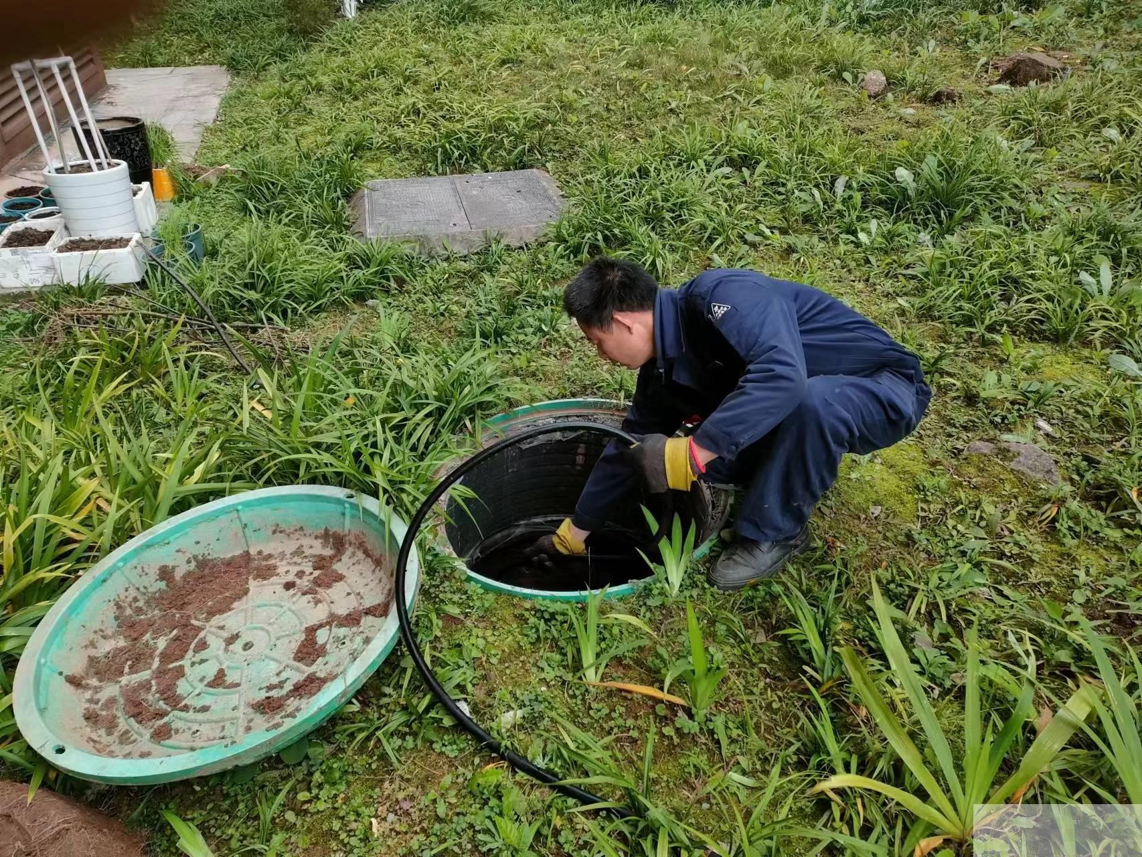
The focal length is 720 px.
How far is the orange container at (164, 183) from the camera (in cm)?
466.4
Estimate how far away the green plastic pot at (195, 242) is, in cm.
394.7
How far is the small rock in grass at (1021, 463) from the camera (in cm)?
290.0
